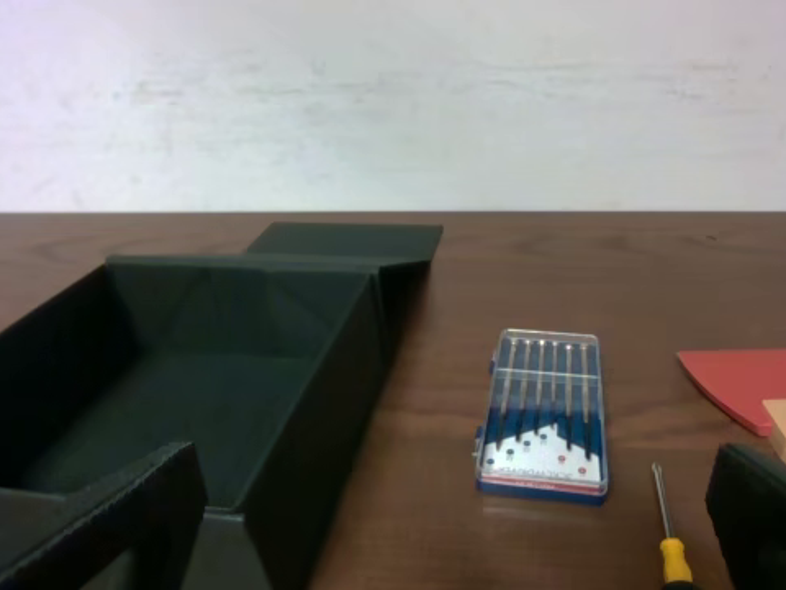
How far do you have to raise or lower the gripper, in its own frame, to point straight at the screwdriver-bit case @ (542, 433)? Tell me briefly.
Move 13.4 centimeters down.
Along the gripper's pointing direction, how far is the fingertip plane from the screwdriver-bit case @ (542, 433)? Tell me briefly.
The screwdriver-bit case @ (542, 433) is 17.9 centimeters ahead.
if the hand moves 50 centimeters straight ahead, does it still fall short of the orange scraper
no
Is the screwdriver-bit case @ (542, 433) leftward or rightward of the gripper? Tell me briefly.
Confirmed: right.
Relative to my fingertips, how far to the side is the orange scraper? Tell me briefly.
Looks like 20.2 centimeters to the right.
